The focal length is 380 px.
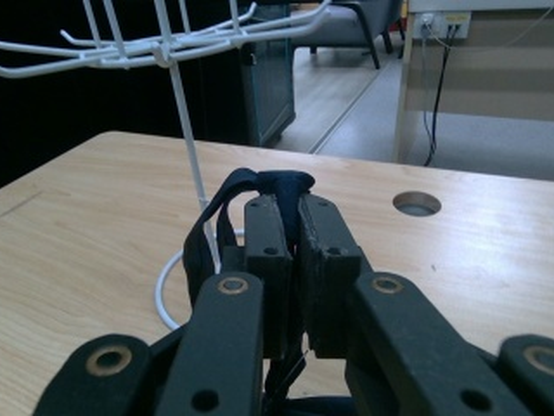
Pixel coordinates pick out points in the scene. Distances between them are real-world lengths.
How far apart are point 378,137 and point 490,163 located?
532 mm

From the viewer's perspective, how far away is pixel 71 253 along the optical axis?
1.268 feet

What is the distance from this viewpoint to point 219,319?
0.199 feet

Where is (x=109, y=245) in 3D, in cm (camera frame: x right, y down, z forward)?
(-18.0, 4.0, 39.4)

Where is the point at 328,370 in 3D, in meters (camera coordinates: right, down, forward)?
(0.035, 0.112, 0.262)

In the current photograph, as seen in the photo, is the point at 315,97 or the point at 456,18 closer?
the point at 456,18

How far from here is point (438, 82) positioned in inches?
53.23

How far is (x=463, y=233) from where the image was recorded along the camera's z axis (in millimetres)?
371

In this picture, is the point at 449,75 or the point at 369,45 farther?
the point at 369,45

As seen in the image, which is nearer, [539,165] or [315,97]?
[539,165]

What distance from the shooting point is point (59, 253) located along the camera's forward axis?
0.39 metres

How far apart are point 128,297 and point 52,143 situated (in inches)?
45.47

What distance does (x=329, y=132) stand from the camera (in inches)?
82.56

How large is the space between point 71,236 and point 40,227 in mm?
54

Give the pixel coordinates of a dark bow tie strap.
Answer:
(281, 186)

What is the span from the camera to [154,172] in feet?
1.72

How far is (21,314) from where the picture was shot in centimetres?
32.2

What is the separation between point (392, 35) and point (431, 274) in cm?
394.9
